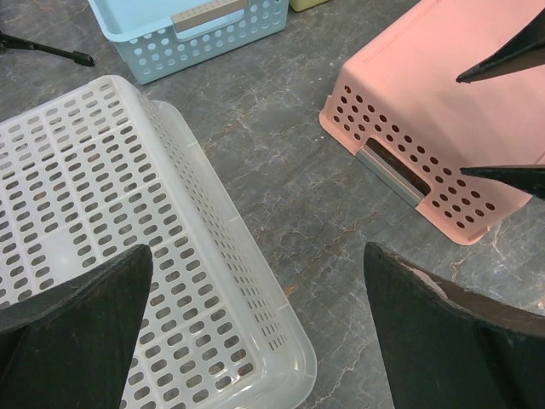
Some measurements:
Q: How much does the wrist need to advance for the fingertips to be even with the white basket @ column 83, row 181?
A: 11.0 centimeters ahead.
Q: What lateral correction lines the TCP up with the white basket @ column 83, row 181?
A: Roughly 13.1 centimeters left.
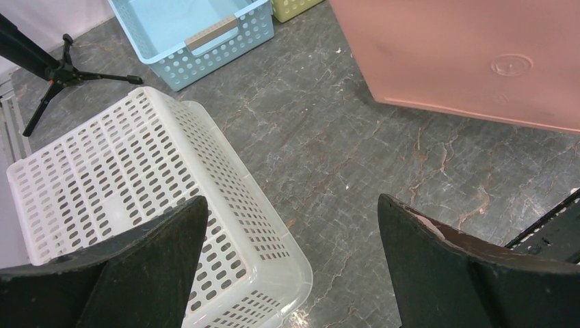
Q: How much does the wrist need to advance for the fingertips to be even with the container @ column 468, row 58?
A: 16.3 centimeters ahead.
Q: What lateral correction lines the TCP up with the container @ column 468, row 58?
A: Roughly 16.1 centimeters right.
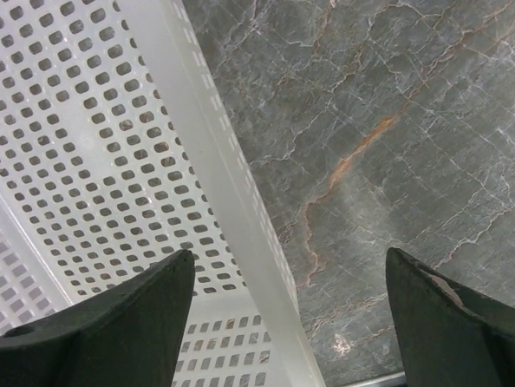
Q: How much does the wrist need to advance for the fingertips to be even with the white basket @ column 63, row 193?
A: 9.2 centimeters ahead.
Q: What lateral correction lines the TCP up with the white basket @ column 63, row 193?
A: Roughly 15.5 centimeters left.
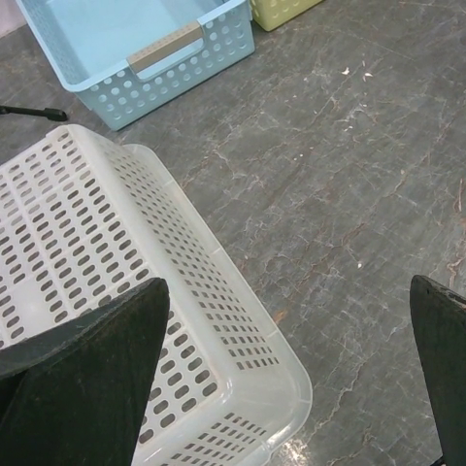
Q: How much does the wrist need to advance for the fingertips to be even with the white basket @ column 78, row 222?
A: 12.9 centimeters ahead.
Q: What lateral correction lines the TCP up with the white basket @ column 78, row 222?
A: Roughly 15.9 centimeters left.
